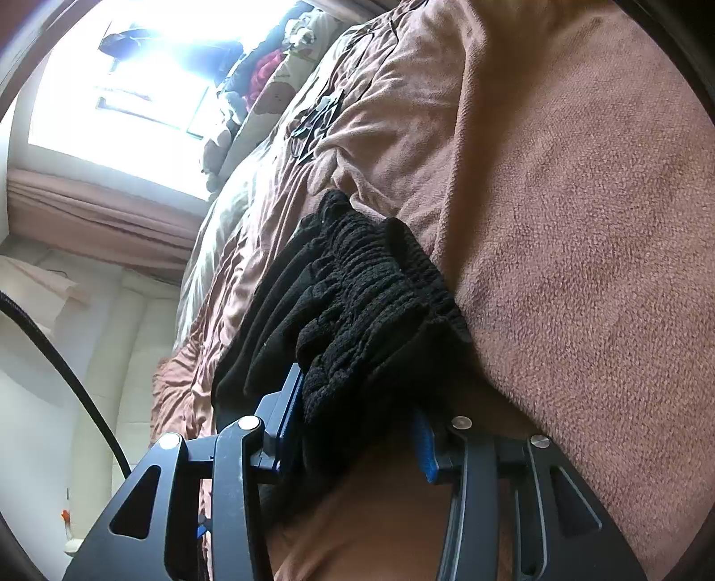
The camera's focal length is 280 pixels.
Is pixel 320,428 or pixel 289,73 the nearer one?
Answer: pixel 320,428
Taking depth into account, what's the distance between pixel 525,237 and pixel 210,471?
Answer: 5.8 inches
Of pixel 149,340 and pixel 525,237, which one is farther from the camera?
Answer: pixel 149,340
